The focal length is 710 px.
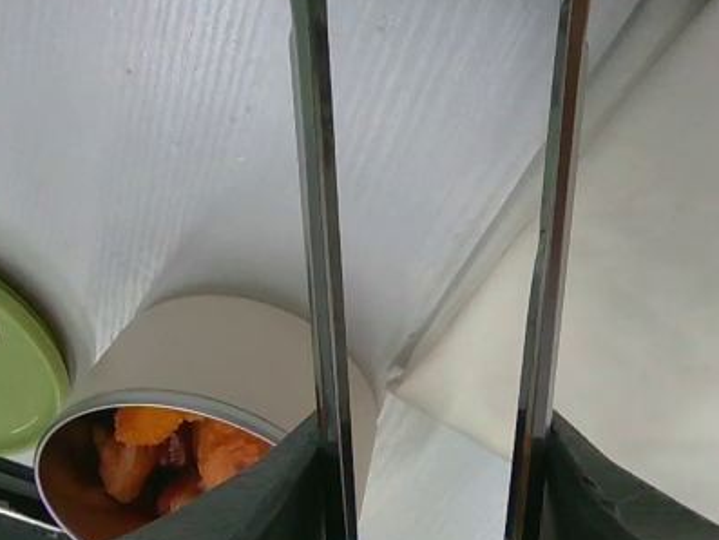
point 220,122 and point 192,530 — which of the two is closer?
point 192,530

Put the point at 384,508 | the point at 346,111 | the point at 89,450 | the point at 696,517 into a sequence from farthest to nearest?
the point at 384,508 → the point at 89,450 → the point at 346,111 → the point at 696,517

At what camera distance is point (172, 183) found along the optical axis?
255 mm

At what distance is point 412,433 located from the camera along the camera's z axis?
0.30 meters

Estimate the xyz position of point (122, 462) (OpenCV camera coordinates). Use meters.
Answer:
(-0.091, 0.075, 0.278)

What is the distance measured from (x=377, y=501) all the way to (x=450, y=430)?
6.3cm

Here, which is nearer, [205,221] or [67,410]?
[67,410]

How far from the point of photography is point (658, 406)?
0.25m

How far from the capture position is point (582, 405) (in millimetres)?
256

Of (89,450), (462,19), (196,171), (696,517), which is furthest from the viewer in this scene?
(89,450)

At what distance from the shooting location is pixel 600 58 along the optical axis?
201 millimetres

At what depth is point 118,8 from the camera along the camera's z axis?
225 millimetres

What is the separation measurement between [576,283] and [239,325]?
0.12 meters

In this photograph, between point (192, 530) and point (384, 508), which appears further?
point (384, 508)

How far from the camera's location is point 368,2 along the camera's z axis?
0.683 feet

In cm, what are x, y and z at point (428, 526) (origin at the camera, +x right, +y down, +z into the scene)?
(3.4, 12.7, 33.8)

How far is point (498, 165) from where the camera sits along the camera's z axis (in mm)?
227

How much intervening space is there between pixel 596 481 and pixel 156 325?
0.20 m

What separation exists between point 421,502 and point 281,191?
0.552 ft

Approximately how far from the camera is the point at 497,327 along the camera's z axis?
9.50 inches

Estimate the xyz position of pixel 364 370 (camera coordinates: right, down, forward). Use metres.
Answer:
(0.003, 0.041, 0.286)

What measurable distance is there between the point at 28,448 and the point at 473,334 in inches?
8.59

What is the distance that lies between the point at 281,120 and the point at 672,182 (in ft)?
0.40
